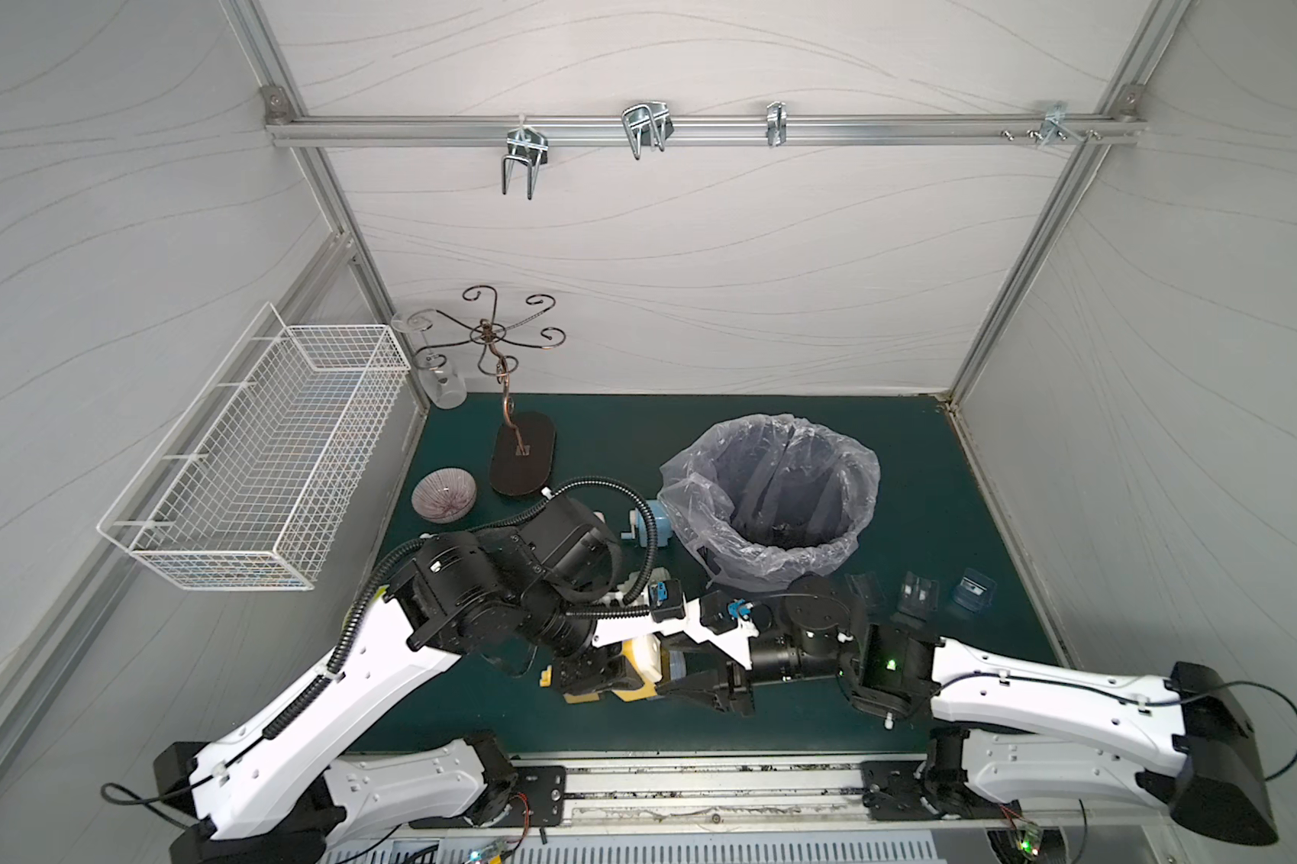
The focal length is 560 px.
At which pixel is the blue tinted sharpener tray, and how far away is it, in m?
(974, 585), 0.949 m
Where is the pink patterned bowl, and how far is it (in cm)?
(442, 494), 104.7 cm
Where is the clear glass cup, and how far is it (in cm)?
(437, 378), 98.7 cm
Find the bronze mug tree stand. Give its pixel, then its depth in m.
(524, 444), 1.113 m
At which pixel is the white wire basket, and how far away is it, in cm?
(254, 488), 69.7 cm
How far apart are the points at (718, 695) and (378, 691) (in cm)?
31.8
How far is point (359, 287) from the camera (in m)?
1.013
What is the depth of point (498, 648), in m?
0.432
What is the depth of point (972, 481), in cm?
111.9
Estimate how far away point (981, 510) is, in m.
1.059
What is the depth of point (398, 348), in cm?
79.7
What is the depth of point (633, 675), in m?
0.571
